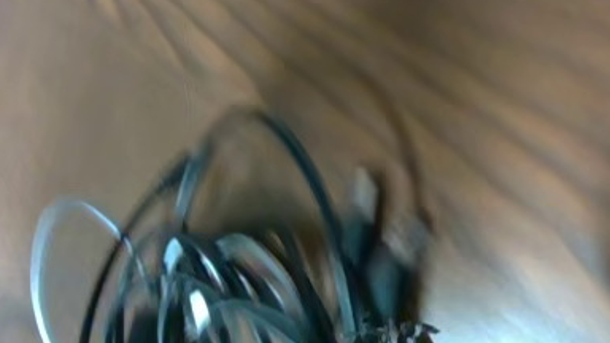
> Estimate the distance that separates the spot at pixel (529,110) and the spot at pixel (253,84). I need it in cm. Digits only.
12.4
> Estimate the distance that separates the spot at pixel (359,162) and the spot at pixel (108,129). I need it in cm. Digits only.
18.3
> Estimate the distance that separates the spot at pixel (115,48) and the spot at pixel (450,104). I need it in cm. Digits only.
22.9
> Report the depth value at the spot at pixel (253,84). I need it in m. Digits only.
0.230
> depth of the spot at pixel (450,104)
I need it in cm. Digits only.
16.1
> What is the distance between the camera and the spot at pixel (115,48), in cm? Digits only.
32.1
